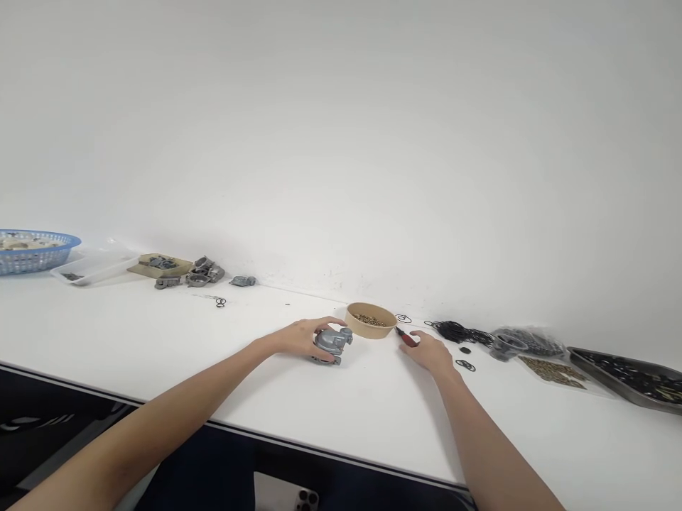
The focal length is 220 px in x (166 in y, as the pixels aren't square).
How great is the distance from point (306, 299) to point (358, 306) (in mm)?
177

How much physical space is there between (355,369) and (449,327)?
0.378 metres

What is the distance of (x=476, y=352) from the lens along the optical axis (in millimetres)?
652

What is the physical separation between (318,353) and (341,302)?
369mm

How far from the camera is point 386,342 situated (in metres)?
0.593

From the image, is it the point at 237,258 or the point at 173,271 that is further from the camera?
the point at 237,258

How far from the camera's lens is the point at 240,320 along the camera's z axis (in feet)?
1.789

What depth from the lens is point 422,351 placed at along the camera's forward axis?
49.7cm

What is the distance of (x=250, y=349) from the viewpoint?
13.99 inches

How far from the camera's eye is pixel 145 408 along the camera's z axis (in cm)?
24.5

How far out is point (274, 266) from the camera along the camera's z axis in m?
0.777

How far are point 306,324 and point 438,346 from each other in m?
0.302

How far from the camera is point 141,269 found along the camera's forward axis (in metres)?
0.632

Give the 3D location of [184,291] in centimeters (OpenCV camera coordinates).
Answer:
(-46.1, 13.9, 60.1)

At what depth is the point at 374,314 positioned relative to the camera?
694 mm

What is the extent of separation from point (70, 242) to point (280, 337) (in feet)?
2.575

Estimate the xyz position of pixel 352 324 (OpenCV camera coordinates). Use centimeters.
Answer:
(2.7, 24.3, 58.8)

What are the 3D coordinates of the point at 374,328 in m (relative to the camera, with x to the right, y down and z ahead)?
(0.087, 0.263, 0.610)

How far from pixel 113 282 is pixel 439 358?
87.2 cm
